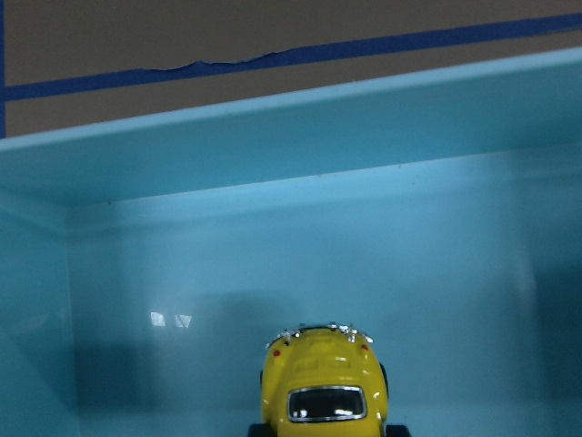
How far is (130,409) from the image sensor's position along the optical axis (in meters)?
0.247

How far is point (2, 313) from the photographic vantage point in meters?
0.214

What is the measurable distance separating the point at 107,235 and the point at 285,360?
0.162 meters

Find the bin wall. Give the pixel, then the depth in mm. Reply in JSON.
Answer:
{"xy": [319, 147], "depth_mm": 189}

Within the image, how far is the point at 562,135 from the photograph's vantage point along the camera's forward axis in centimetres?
20.7

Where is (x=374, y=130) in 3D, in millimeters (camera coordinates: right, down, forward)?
(34, -36, 175)

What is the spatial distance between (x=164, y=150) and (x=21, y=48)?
0.187 metres

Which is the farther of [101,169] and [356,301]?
[356,301]

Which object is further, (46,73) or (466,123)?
(46,73)

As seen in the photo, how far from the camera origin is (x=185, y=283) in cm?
24.8

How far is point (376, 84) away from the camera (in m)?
0.136

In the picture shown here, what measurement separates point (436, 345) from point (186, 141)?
165mm

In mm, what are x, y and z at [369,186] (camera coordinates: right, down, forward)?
(44, -17, 236)

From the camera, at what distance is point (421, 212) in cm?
23.1

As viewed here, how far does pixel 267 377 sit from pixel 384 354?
0.103 meters

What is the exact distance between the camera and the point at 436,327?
0.225m

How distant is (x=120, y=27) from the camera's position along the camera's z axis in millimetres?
271

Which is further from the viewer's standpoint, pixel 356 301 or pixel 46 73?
pixel 46 73
